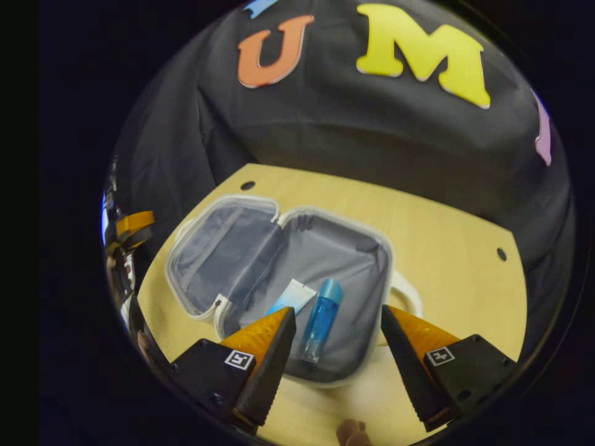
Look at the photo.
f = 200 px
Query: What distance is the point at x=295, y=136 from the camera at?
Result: 22.0 inches from the camera.
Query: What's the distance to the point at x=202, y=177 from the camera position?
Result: I'd estimate 28.5 inches.
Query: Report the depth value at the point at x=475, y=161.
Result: About 14.1 inches from the camera.
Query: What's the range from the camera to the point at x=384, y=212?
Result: About 17.3 inches.
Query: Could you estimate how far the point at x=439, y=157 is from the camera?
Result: Somewhere near 16.6 inches.
